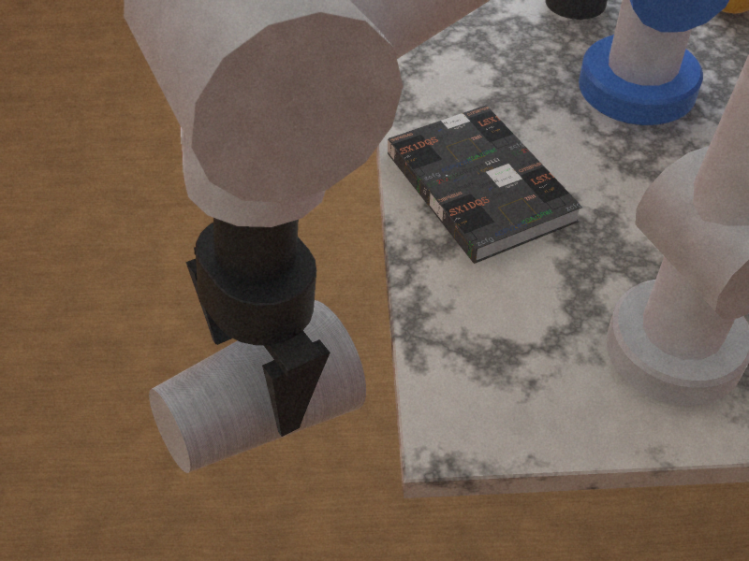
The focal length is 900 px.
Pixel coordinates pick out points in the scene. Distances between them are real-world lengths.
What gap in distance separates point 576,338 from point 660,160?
0.26 m

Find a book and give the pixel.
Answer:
[482,182]

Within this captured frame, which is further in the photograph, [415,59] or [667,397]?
[415,59]

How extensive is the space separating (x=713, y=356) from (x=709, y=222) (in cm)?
15.2

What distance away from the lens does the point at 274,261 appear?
44.1 centimetres

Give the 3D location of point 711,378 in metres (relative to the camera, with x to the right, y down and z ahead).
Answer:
(0.269, 0.078, 0.721)

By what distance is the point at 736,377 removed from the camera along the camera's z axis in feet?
2.39

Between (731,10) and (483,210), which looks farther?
(731,10)

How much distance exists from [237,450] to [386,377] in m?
1.10

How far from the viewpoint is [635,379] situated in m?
0.74

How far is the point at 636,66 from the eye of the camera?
0.95m

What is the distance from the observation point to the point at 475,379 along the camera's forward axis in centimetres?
76.3

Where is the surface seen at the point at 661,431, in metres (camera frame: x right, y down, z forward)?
(0.232, 0.122, 0.730)

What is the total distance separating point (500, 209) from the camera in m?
0.86

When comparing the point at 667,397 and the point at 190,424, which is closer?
the point at 190,424

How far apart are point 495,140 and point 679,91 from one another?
21.0 centimetres

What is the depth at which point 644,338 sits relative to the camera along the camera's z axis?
0.75 m

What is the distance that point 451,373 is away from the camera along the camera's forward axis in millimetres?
767
